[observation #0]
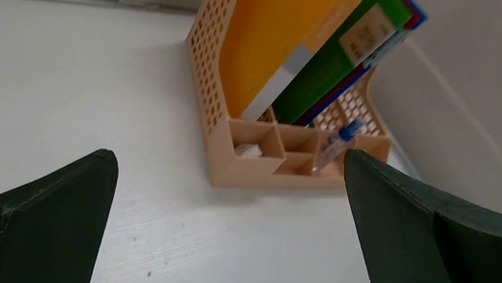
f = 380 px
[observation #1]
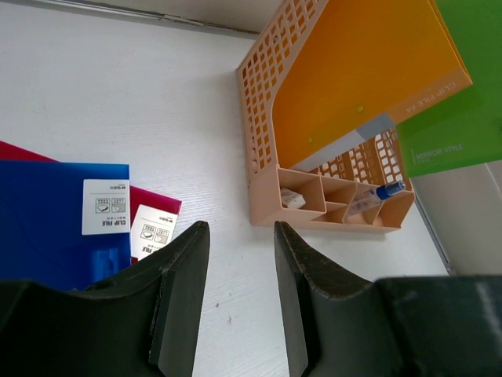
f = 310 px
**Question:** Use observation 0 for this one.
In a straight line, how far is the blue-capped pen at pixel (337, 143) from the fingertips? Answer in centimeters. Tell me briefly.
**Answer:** I estimate 44.8 centimeters.

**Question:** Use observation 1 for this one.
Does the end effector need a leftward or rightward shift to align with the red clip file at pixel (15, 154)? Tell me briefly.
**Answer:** Left, that's it.

